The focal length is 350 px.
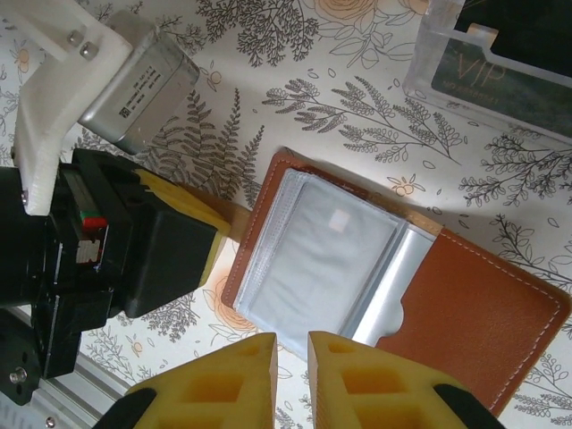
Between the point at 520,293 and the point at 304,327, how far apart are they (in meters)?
0.109

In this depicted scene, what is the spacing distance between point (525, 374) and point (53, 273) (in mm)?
205

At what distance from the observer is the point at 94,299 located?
0.406 feet

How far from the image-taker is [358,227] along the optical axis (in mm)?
181

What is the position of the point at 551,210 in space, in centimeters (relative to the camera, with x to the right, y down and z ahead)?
(12.2, -0.2, 15.9)

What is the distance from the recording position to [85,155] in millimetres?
160

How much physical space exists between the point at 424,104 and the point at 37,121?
0.537ft

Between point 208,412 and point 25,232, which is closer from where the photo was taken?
point 208,412

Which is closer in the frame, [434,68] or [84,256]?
[84,256]

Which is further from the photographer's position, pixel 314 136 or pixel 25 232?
pixel 314 136

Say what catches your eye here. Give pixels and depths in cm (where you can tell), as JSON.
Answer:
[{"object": "dark card", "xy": [509, 85], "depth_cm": 14.9}, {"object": "pale card", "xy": [326, 241], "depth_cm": 18.7}, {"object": "clear tray", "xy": [427, 63]}]

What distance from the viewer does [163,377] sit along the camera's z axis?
67 millimetres

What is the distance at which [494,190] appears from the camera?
0.547 feet

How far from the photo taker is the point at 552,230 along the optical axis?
6.31 inches

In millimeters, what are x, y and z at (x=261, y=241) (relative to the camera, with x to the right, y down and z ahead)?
(-16, 16, 203)

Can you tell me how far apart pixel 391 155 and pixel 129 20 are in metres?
0.130

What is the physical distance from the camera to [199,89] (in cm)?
21.7

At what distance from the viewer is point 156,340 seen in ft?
0.843
